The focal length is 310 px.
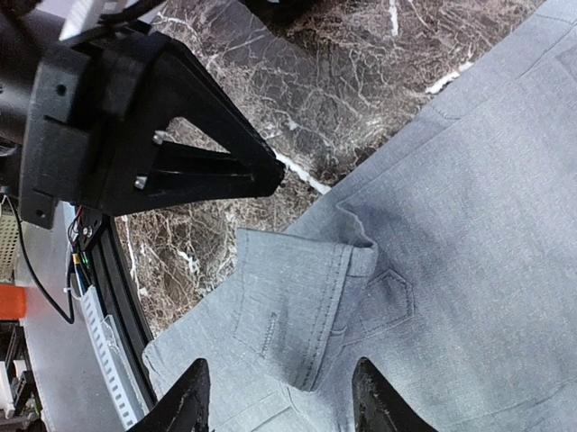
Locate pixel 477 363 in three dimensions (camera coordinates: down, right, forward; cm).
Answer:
(7.5, 10.0, 12.3)

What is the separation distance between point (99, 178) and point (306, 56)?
0.603ft

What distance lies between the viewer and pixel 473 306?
0.428 ft

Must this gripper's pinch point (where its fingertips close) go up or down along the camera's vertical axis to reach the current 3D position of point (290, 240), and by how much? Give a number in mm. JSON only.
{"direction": "up", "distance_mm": 42}

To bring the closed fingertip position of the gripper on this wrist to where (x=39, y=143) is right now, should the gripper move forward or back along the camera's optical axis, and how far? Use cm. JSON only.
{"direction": "back", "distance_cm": 2.5}

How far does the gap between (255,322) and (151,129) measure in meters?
0.096

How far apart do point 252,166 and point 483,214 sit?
0.388 feet

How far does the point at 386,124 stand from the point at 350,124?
24 millimetres

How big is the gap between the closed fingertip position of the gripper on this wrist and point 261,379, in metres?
0.111

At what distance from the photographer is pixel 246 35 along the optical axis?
26.0cm

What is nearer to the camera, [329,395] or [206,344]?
[329,395]

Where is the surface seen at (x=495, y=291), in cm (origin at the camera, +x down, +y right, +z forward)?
(3.8, 10.8, 12.6)

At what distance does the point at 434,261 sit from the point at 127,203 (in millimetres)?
148

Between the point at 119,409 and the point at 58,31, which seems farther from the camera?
the point at 119,409

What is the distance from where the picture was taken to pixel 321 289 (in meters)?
0.119

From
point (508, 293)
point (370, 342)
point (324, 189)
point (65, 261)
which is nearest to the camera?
point (508, 293)

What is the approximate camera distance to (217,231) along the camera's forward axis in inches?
9.22

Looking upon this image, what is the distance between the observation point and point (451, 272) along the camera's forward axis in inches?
5.51

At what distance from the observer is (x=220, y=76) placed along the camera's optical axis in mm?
266

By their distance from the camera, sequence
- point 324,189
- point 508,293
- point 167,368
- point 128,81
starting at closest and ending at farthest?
point 128,81 → point 508,293 → point 324,189 → point 167,368

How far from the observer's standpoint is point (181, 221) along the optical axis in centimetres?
25.7

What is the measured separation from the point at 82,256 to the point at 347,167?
352mm

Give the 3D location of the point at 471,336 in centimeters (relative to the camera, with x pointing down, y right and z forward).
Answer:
(6.1, 9.7, 12.7)

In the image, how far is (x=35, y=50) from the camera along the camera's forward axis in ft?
0.236

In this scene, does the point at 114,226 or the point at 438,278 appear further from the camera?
the point at 114,226

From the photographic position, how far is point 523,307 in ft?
0.382

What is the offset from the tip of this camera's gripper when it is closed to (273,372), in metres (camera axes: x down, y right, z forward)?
(0.020, -0.003, 0.036)
